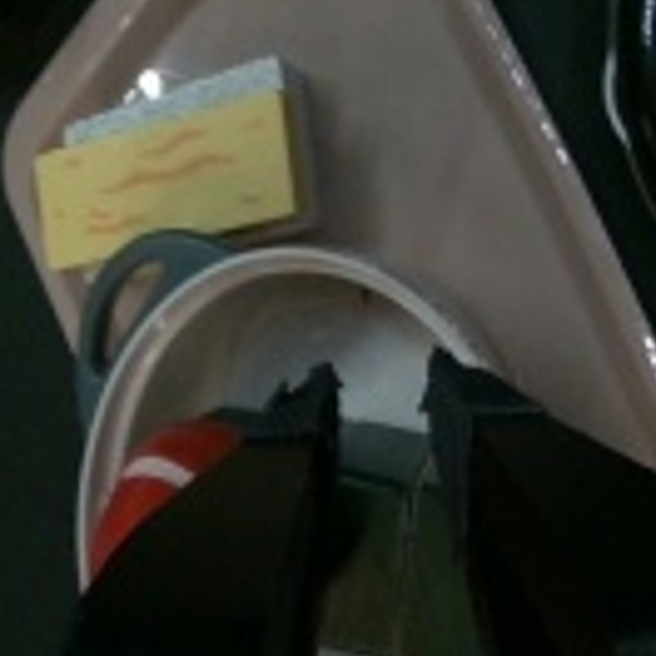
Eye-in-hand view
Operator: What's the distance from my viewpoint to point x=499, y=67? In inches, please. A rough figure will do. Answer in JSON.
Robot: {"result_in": 9}
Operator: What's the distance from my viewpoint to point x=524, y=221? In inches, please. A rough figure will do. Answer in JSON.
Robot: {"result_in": 9}
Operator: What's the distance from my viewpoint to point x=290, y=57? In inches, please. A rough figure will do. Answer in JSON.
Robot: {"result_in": 9}
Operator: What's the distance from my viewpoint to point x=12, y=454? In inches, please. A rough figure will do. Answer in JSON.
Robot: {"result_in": 11}
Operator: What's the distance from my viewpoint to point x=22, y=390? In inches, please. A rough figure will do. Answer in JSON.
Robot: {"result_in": 11}
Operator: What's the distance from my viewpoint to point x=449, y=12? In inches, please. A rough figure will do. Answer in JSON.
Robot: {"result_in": 9}
